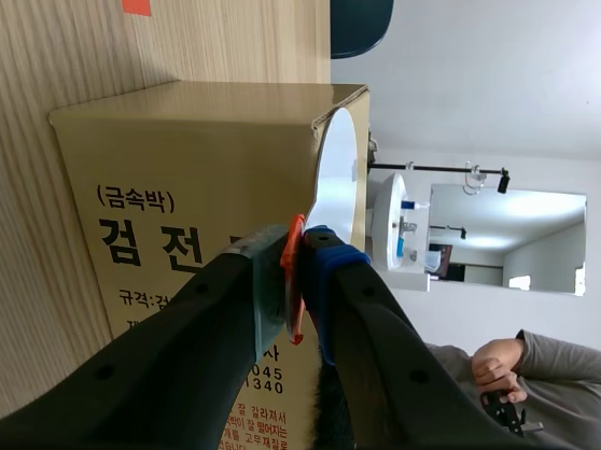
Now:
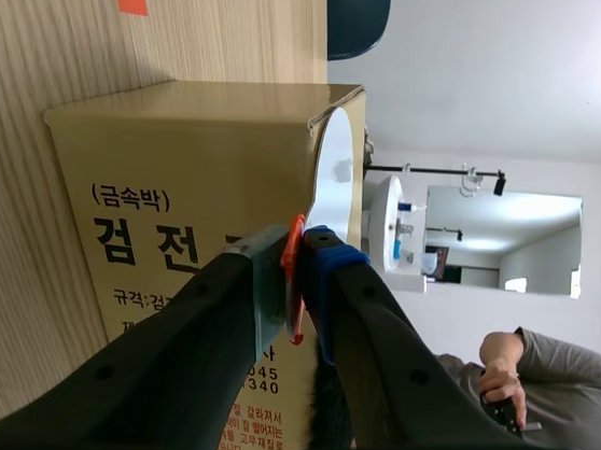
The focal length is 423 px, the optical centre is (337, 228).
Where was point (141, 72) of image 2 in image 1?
[145, 73]
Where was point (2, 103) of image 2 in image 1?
[8, 106]
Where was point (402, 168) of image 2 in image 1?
[405, 166]
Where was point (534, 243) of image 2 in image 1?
[538, 241]
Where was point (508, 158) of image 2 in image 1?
[512, 156]
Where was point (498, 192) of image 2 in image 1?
[501, 189]
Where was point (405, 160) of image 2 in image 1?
[408, 158]
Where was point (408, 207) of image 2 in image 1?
[412, 205]
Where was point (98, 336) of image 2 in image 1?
[104, 335]
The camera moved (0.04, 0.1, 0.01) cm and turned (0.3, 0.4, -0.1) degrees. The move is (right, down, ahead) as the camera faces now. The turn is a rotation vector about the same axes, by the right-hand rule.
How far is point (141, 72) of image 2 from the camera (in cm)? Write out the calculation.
Same point in image 1: (145, 73)
Lens distortion: small
With the camera's turn undone = (145, 73) rotated by (-0.3, -0.4, 0.1) degrees = (142, 75)
Shift in y = 75 - 72 = 3 px, too small to triangulate
Estimated depth ≈ 20.1 cm
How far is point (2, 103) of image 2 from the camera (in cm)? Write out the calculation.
Same point in image 1: (8, 106)
Lens distortion: too large to triangulate
Estimated depth ≈ 13.7 cm
